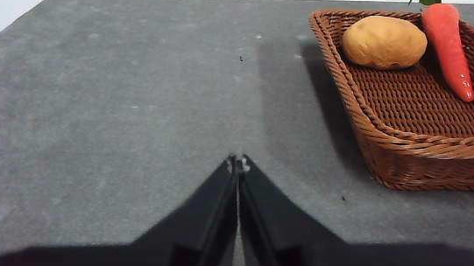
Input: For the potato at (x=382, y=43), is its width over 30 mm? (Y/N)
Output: Y
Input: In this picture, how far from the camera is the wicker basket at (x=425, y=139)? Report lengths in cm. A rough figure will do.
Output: roughly 27 cm
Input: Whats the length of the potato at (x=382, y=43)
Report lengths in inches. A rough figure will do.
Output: roughly 4 in
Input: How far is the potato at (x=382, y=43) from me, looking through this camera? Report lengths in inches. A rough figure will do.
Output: roughly 18 in
